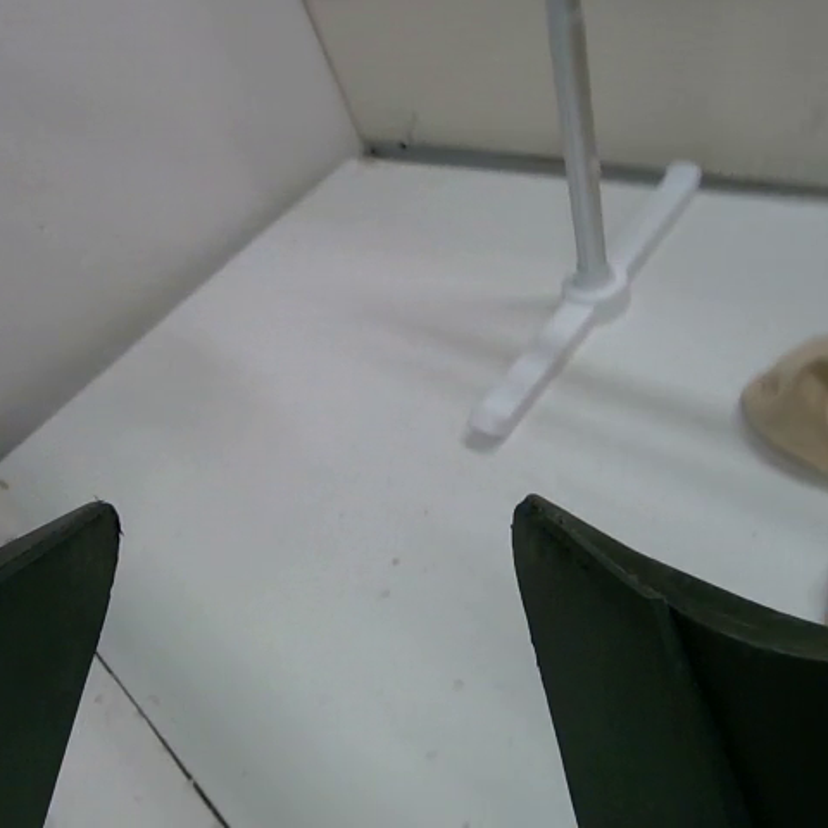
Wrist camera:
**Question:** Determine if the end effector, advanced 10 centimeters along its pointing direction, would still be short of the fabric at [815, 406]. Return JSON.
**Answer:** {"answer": true}

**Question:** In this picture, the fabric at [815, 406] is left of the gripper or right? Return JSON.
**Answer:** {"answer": "right"}

